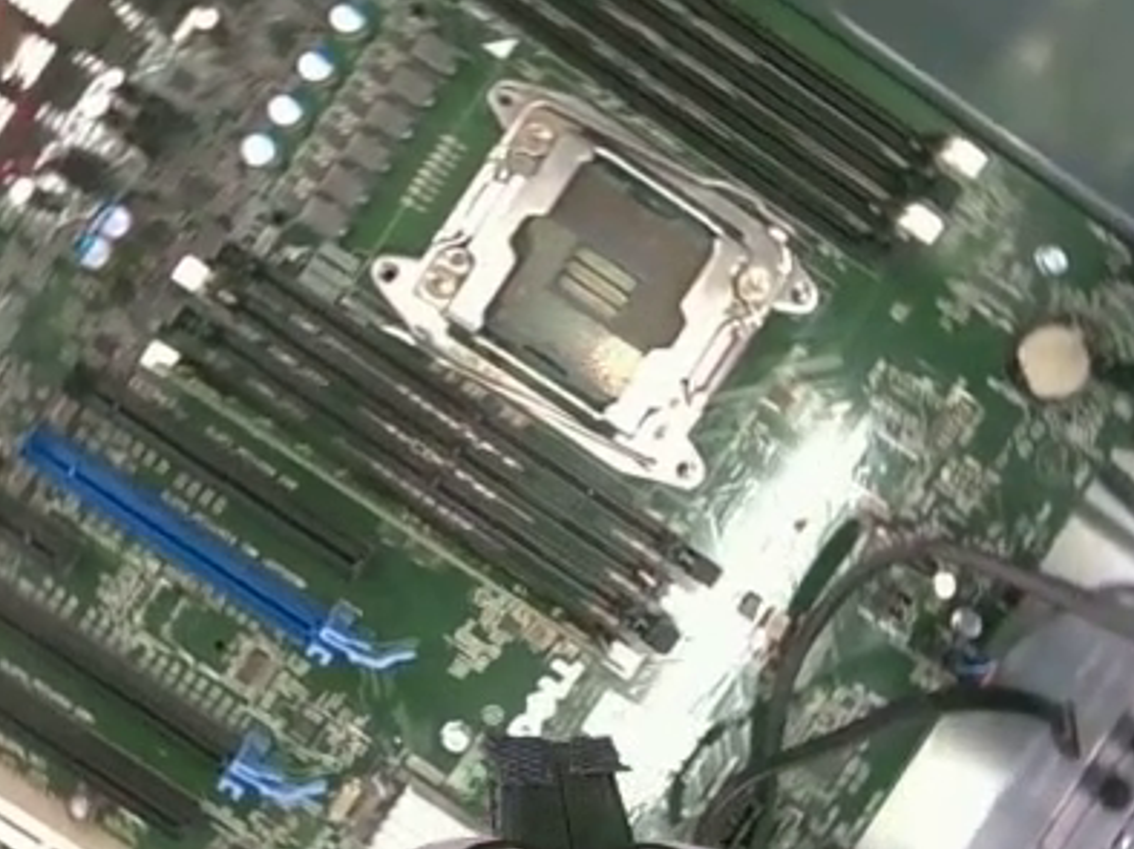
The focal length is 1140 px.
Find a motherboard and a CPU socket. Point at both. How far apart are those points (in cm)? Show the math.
Motherboard: at (496, 286), depth ≈ 29.5 cm
CPU socket: at (594, 280), depth ≈ 30.2 cm
Difference across the image ≈ 2.6 cm
Depth difference = 30.2 - 29.5 = 0.7 cm
Straight-line distance = √(difference across the image² + depth difference²) = √(2.6² + 0.7²) = 2.7 cm
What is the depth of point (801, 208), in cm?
30.1
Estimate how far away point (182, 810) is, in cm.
29.5
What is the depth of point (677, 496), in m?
0.304
